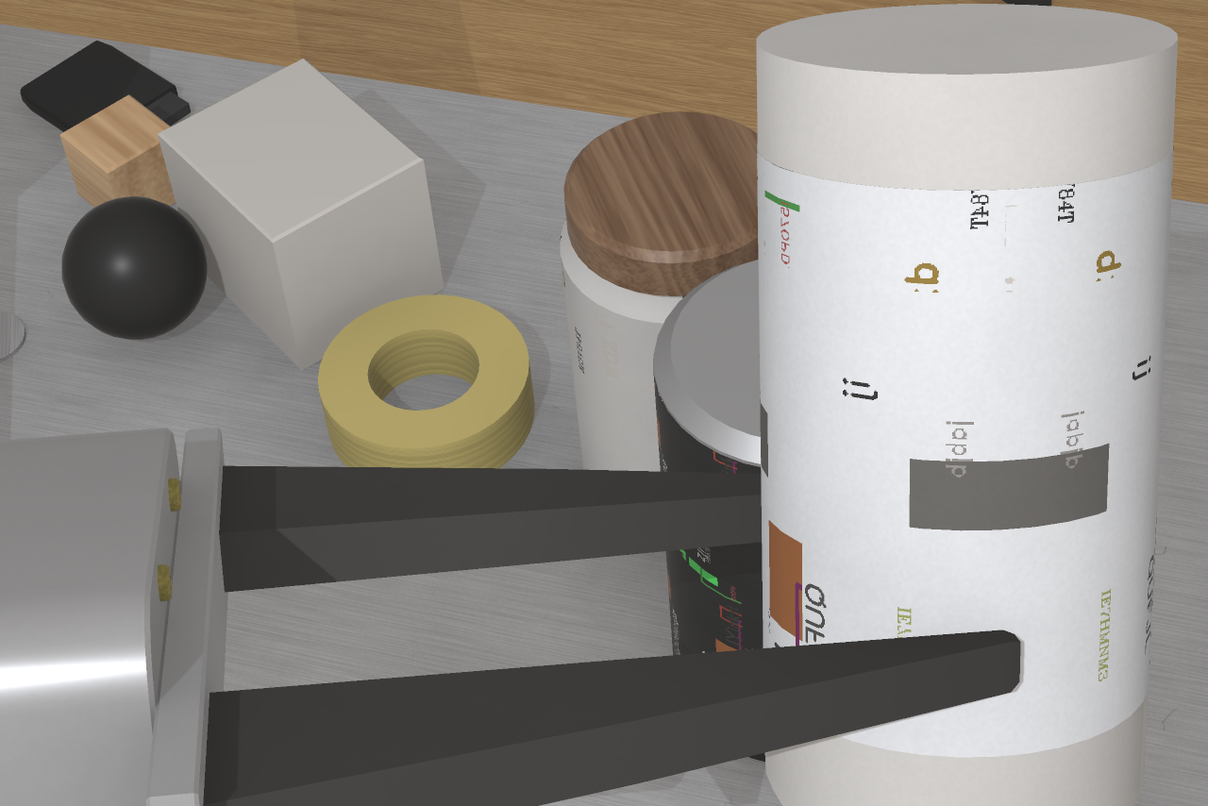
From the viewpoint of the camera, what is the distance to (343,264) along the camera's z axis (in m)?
0.67

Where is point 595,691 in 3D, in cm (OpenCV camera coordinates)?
(-0.1, 3.8, 29.8)

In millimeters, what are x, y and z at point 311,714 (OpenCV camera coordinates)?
(-37, 40, 293)

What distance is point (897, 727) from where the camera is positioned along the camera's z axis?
321mm

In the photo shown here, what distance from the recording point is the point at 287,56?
6.459 ft

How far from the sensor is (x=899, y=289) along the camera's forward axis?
301 millimetres

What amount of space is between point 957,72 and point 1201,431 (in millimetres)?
377

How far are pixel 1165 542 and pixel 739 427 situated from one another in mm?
179

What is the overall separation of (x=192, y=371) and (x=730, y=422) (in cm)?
24.4

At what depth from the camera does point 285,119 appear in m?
0.68

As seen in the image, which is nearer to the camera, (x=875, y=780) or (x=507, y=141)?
(x=875, y=780)

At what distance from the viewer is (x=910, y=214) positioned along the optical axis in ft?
0.97

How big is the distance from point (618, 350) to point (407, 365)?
12.0cm

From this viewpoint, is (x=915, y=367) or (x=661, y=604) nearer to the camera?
(x=915, y=367)

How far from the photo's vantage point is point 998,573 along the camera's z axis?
31.1 cm

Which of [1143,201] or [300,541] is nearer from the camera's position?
[1143,201]

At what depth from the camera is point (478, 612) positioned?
2.022 feet
